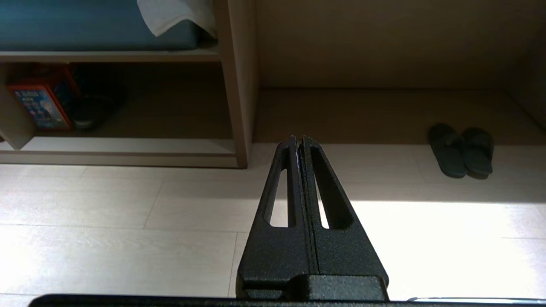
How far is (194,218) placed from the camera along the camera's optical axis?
2.839 feet

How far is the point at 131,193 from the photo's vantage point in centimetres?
93.5

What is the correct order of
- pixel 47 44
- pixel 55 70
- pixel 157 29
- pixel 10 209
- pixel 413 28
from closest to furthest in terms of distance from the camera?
pixel 157 29 → pixel 47 44 → pixel 10 209 → pixel 55 70 → pixel 413 28

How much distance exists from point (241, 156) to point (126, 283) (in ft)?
1.618

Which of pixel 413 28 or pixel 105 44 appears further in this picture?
pixel 413 28

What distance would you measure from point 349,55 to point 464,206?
2.439ft

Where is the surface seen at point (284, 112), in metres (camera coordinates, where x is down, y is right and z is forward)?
(-0.191, 0.043, 1.216)

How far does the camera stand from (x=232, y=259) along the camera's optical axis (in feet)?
2.530

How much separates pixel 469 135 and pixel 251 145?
2.743 feet

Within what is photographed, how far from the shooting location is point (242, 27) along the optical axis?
2.658 feet

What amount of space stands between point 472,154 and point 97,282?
125.1 centimetres

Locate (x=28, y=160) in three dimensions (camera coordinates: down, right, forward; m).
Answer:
(0.016, -0.910, 1.019)

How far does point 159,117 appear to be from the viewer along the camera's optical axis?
1099mm

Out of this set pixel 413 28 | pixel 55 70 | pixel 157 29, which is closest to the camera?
pixel 157 29

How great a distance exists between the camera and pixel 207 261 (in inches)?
30.36

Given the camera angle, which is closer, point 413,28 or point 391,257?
point 391,257

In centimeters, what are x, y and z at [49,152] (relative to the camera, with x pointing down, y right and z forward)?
(-1.1, -80.5, 98.4)

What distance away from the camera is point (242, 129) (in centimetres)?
87.4

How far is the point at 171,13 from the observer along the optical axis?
2.172ft

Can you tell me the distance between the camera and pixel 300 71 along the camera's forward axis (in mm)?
1280

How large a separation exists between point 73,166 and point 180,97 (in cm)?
47.9

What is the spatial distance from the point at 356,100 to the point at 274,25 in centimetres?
48.4

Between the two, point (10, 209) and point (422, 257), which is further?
point (10, 209)
